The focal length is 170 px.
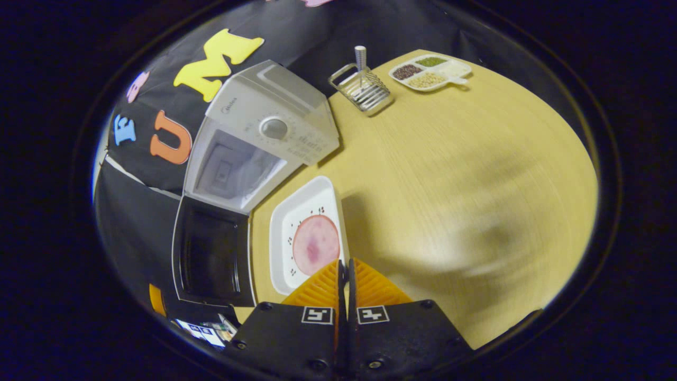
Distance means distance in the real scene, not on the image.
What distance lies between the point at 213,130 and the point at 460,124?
40.2cm

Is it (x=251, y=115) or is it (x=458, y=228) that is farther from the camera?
(x=251, y=115)

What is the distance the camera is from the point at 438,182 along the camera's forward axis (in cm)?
18.0

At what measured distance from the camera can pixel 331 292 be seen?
93 mm

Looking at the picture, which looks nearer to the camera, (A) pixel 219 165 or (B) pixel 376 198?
(B) pixel 376 198

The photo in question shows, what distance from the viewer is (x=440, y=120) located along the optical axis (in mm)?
197

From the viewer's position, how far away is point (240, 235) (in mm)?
448

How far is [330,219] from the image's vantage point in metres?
0.190

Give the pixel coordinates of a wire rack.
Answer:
(365,87)

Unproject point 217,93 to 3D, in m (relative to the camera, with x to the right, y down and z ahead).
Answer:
(-0.172, -0.160, 0.145)

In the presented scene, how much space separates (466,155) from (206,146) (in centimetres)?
43.9

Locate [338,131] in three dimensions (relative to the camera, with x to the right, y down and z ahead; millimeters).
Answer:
(-4, -158, 348)

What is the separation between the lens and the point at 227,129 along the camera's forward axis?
8.19 inches

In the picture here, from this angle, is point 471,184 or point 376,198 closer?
point 471,184

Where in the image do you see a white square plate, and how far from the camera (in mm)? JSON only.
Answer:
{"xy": [283, 243], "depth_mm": 243}

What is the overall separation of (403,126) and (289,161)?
0.242 meters

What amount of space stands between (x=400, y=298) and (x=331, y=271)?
2.37 inches

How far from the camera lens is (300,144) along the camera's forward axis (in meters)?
0.278

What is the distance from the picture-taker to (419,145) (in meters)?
0.212

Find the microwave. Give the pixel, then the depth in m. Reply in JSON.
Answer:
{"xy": [264, 137], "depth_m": 0.244}
